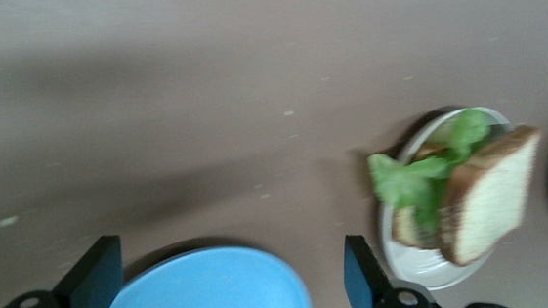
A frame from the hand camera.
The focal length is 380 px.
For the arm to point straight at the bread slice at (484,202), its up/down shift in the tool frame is 4.5 centimetres down.
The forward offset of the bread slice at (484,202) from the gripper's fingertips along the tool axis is 17.0 centimetres.
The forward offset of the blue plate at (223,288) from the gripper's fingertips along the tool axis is 13.4 centimetres.
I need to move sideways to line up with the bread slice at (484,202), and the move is 21.3 centimetres to the right.
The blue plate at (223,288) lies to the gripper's left.
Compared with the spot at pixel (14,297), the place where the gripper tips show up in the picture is higher.
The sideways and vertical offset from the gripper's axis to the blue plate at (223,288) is 1.8 centimetres to the left and 10.3 centimetres down.
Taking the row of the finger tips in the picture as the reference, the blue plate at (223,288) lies below it.
